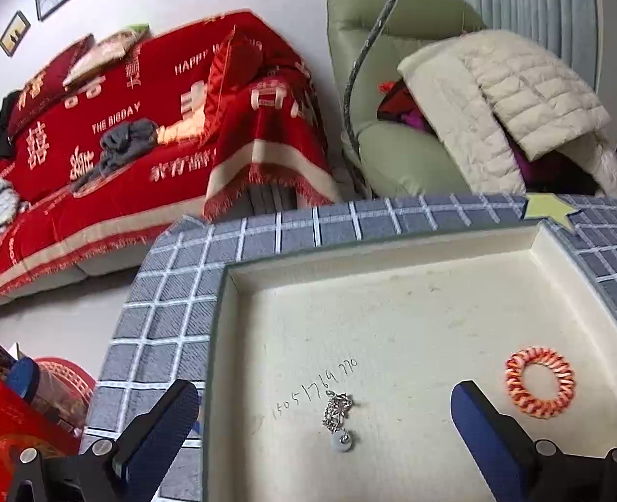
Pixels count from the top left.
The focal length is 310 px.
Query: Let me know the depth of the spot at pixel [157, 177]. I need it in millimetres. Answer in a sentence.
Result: It's about 848 millimeters away.
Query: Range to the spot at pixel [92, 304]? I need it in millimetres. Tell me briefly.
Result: Looks like 1113 millimeters.
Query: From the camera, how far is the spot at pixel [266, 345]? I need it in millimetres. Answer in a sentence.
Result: The depth is 209 millimeters.
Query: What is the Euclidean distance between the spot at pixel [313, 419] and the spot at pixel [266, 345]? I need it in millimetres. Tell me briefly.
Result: Straight line: 67 millimeters.
